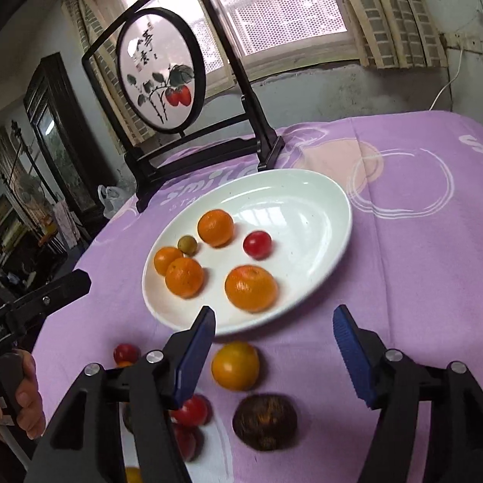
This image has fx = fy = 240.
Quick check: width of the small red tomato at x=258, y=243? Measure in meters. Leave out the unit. 0.030
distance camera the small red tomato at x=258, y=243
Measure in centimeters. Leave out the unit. 23.6
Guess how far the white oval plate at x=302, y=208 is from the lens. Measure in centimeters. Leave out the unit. 28.7
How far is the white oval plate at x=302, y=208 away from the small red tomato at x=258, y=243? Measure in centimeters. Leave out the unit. 8.4
